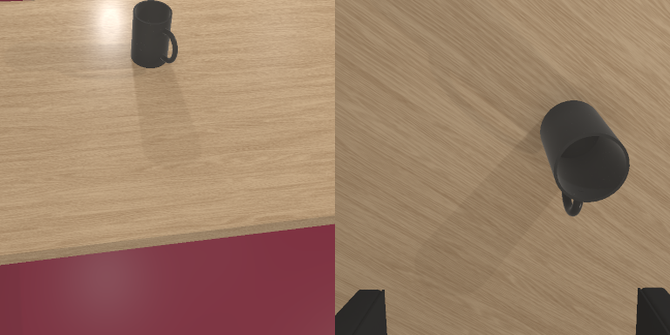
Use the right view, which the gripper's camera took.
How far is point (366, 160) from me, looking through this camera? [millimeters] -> It's roughly 501 millimeters from the lens.
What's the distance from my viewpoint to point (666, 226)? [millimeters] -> Point (666, 226) sits about 557 millimeters away.
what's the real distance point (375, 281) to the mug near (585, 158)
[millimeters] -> That's roughly 312 millimeters.
